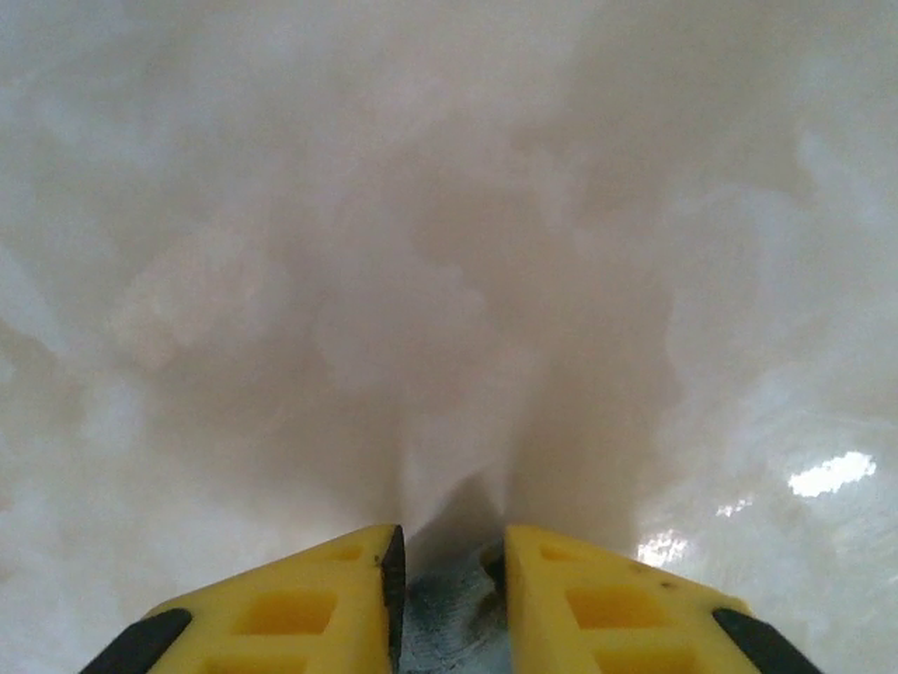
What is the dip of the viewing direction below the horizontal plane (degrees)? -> 72 degrees
